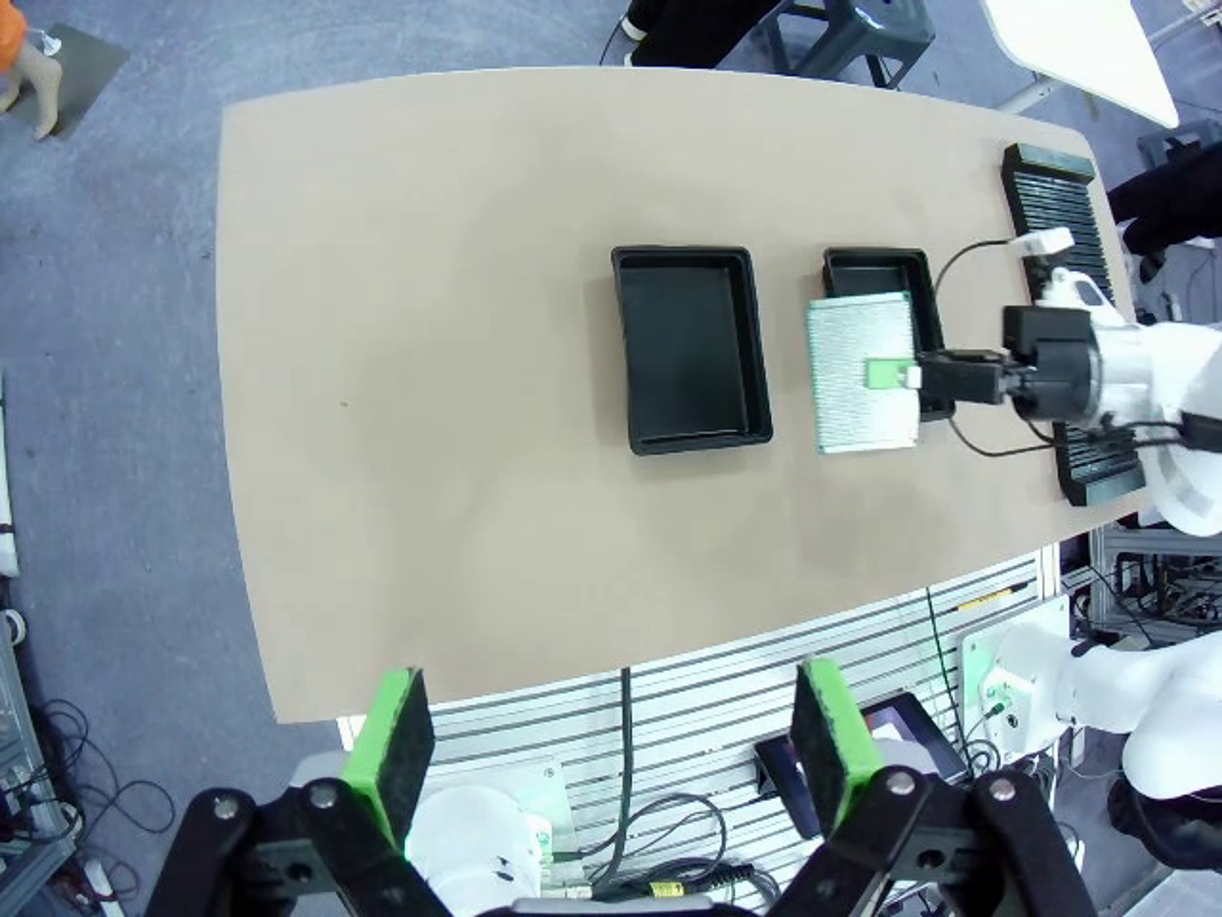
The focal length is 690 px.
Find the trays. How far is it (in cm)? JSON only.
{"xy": [692, 348], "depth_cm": 64.6}
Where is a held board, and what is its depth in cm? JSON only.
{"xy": [860, 375], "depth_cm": 50.6}
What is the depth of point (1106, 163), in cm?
213.0
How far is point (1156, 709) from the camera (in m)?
0.581
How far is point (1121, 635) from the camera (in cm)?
174.1
